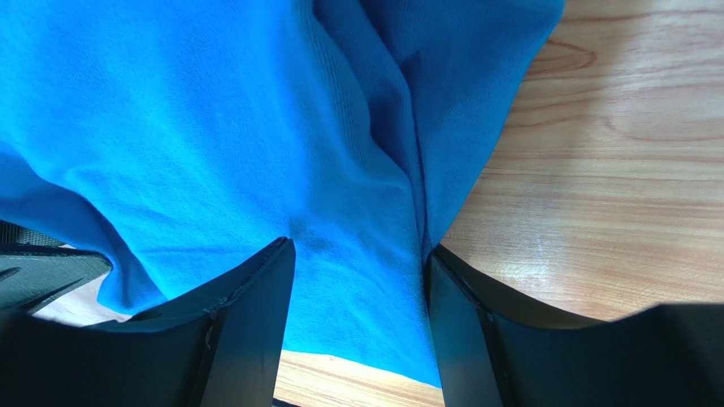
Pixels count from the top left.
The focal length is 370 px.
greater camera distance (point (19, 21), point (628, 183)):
point (19, 21)
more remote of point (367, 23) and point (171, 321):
point (367, 23)
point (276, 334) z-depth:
12.1 cm
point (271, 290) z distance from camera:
11.4 cm
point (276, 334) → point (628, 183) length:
11.7 cm
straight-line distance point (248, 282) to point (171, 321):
3.1 cm
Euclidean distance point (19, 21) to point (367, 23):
12.4 cm
